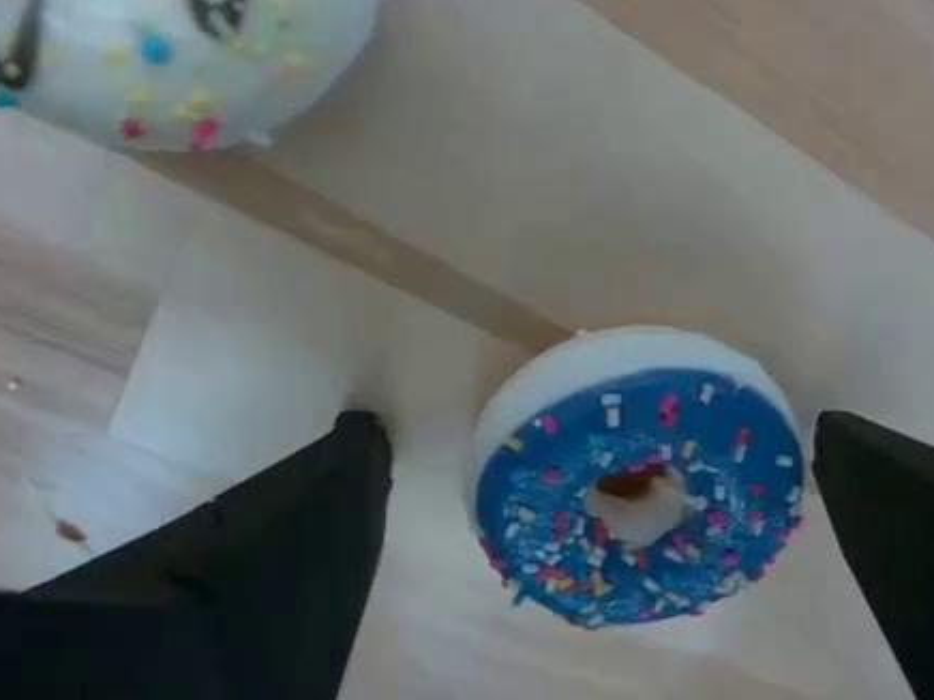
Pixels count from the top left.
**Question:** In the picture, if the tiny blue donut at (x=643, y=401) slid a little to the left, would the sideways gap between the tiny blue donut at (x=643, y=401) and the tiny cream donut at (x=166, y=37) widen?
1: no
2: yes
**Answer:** 1

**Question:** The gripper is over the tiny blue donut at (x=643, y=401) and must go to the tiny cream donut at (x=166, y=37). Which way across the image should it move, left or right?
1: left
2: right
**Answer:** 1

